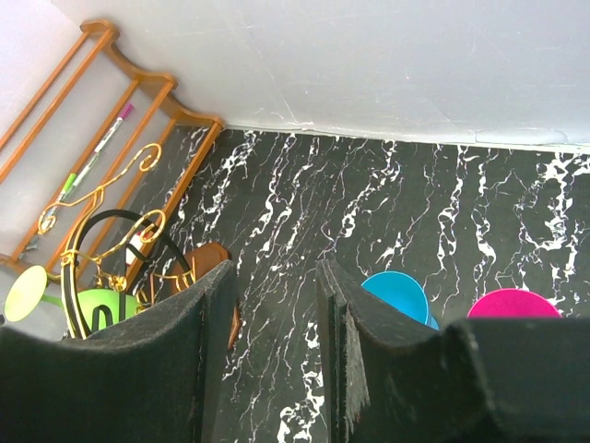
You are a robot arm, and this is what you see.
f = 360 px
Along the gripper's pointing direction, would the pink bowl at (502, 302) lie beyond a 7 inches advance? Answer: no
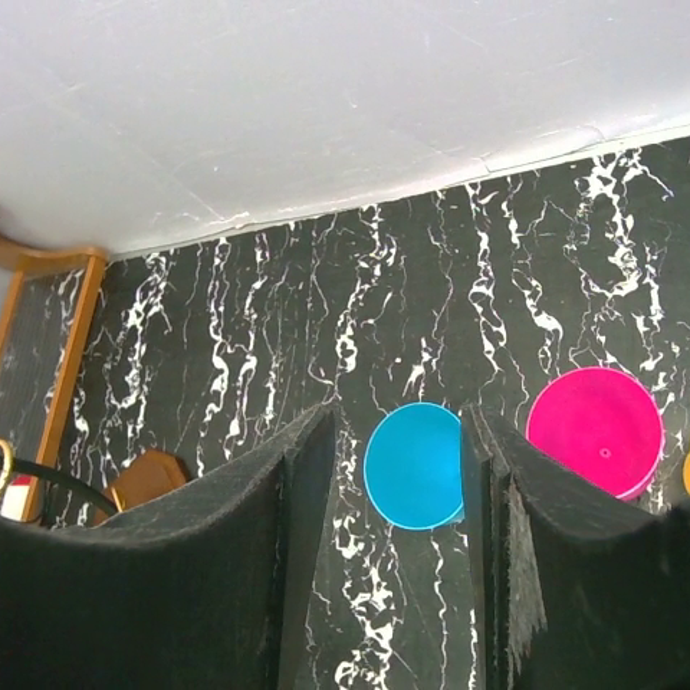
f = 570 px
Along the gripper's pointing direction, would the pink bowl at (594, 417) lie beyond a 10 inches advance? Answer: no
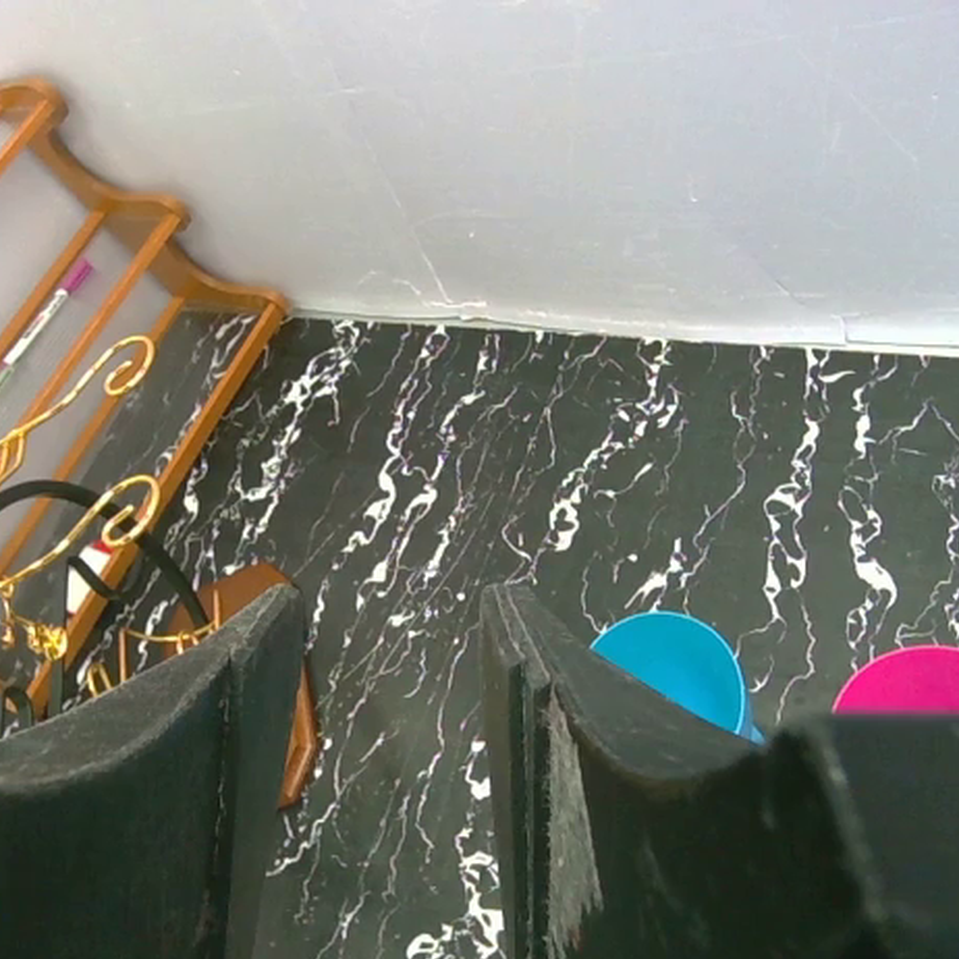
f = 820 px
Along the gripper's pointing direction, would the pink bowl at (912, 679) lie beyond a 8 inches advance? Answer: no
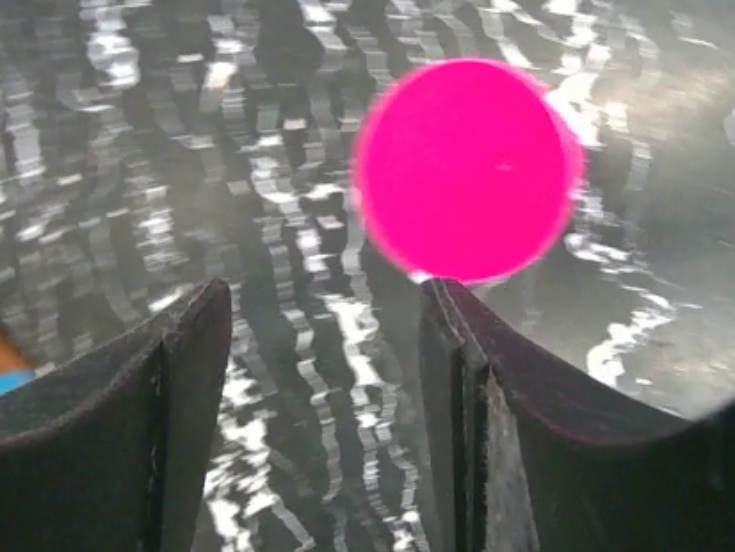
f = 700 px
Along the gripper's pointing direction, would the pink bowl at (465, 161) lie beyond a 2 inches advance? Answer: yes
